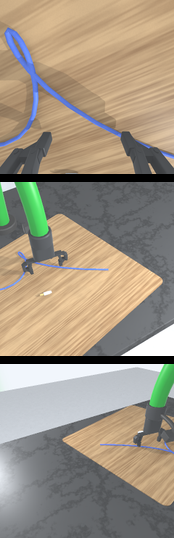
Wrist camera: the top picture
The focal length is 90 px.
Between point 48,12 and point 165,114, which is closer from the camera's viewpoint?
point 48,12

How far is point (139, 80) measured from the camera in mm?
87

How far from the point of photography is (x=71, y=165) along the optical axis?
13.0 cm

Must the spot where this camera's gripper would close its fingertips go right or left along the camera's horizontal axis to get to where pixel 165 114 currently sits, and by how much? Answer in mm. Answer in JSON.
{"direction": "right", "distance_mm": 90}

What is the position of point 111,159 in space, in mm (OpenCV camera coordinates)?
(35, 103, 126)

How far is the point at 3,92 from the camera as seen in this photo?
9.0cm

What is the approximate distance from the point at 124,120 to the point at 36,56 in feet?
0.370

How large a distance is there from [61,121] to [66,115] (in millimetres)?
10

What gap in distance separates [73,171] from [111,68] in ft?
0.528

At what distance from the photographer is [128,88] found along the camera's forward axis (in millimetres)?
89

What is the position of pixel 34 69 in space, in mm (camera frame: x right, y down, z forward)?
(-47, -16, 79)

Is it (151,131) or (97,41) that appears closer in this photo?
(97,41)

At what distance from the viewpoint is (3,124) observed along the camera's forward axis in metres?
0.104

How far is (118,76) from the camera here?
85 millimetres

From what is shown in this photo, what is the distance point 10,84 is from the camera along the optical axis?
8.7 cm

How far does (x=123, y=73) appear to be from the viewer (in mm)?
84

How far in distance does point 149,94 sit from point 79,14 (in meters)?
0.098

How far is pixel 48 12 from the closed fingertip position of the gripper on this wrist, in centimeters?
12.0

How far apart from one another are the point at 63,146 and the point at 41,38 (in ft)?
0.413

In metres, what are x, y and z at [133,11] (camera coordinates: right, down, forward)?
(0.036, -0.058, 0.068)

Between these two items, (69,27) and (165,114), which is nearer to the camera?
(69,27)

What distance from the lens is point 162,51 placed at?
0.078 metres

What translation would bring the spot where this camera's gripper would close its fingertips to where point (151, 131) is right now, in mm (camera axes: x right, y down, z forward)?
(80, -1, 9)

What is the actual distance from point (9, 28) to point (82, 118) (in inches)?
4.05
